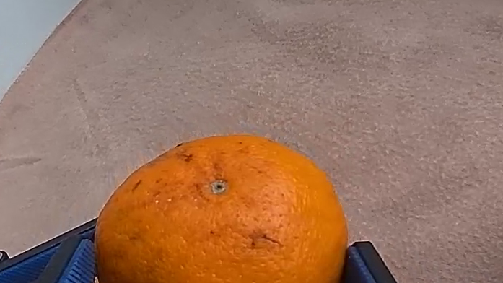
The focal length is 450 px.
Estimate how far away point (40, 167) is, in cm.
29.7
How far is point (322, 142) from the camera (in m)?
0.21
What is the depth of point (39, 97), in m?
0.34
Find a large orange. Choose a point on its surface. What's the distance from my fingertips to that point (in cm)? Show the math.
Where the fingertips would meet: pixel (217, 253), depth ≈ 12.9 cm
Large orange: pixel (229, 230), depth ≈ 10.3 cm
Ahead = object depth - fingertip depth = 10.3 - 12.9 = -2.6 cm
Right of the fingertips ≈ 0.3 cm
Down from the fingertips ≈ -1.3 cm
Straight-line distance = √(ahead² + right² + down²) = √((-2.6)² + 0.3² + (-1.3)²) = 2.9 cm
